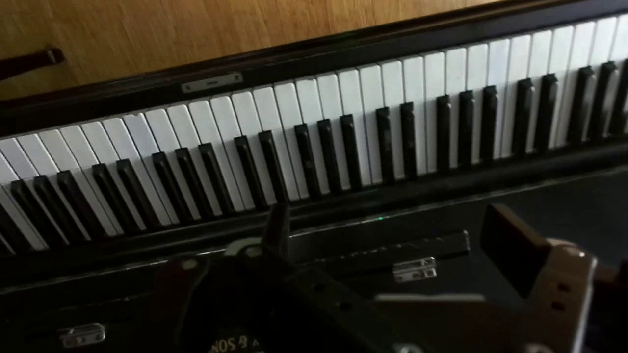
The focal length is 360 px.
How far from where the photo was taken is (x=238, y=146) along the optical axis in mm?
412

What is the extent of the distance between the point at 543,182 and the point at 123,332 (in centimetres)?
51.1

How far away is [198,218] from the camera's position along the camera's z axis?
17.78 inches

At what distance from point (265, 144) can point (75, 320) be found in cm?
26.9

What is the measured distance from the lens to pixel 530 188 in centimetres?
44.6

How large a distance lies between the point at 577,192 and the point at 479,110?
158 mm

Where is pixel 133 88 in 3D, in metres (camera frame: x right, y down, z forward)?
(-0.203, -0.099, 0.399)

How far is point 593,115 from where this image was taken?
0.44 metres

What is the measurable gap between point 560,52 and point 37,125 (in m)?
0.58

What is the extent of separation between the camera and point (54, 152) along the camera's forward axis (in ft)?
1.30

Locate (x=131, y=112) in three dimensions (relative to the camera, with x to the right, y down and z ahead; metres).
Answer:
(-0.204, -0.072, 0.397)

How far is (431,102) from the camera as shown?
1.346 feet

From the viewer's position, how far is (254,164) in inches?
16.73

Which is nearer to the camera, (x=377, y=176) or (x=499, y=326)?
(x=499, y=326)

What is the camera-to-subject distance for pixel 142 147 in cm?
40.4

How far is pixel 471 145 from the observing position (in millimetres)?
435

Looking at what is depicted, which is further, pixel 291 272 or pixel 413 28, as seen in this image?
pixel 413 28

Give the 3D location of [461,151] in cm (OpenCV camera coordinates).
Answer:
(17.8, -3.3, 44.1)

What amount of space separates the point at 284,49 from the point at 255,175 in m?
0.15

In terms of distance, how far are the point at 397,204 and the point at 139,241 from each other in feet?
1.06

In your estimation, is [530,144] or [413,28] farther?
[530,144]

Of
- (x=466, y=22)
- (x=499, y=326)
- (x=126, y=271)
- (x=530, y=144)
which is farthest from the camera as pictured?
(x=530, y=144)

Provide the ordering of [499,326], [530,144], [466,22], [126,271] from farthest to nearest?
[530,144] > [126,271] > [466,22] > [499,326]
